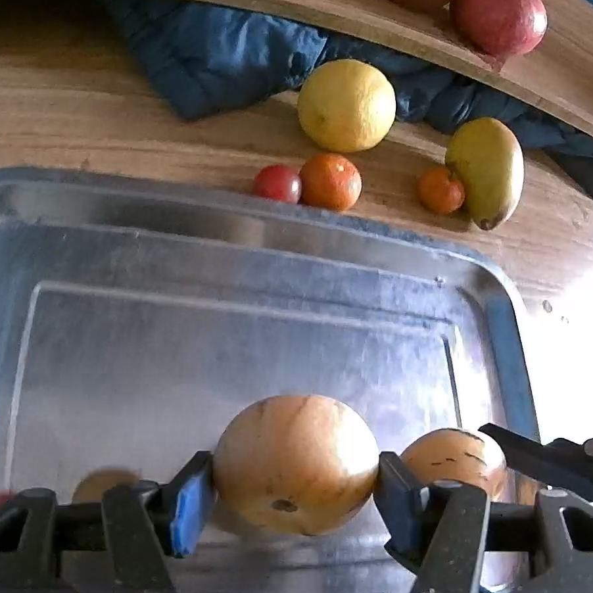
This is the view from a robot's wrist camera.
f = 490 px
**Question:** Let me know the depth of the tray at x=80, y=324.
A. 18.4 centimeters B. 12.5 centimeters C. 27.0 centimeters
**Answer:** A

**Question:** Let me know the depth of the small red tomato at x=277, y=181.
A. 22.8 centimeters B. 11.0 centimeters
**Answer:** A

**Question:** Let me know the depth of the small orange at x=332, y=185.
A. 11.8 centimeters B. 46.6 centimeters C. 5.9 centimeters D. 23.5 centimeters
**Answer:** D

**Question:** Let me know the depth of the dark blue cloth at x=208, y=57.
A. 10.7 centimeters B. 4.9 centimeters C. 23.4 centimeters D. 2.2 centimeters
**Answer:** C

